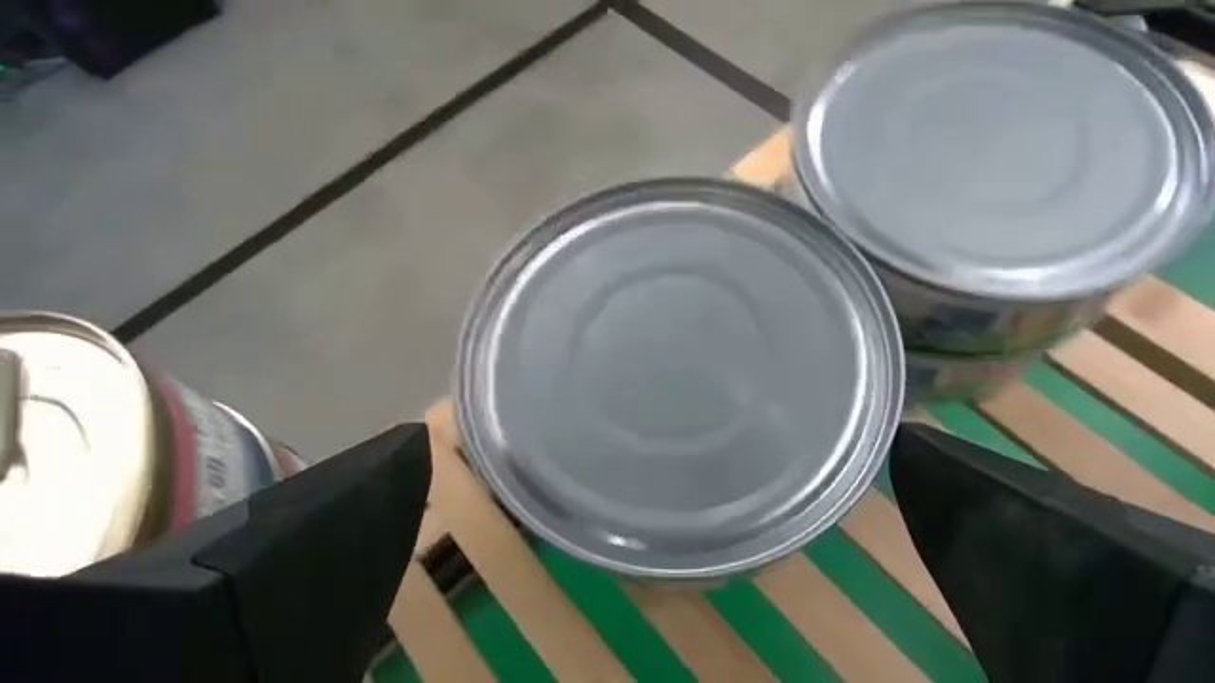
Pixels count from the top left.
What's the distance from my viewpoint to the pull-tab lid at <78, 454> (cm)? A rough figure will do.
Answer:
11cm
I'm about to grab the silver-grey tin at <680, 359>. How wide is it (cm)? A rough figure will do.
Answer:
9cm
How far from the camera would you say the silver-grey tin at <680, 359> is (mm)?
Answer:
120mm
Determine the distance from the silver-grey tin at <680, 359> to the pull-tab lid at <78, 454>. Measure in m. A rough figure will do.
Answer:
0.11m
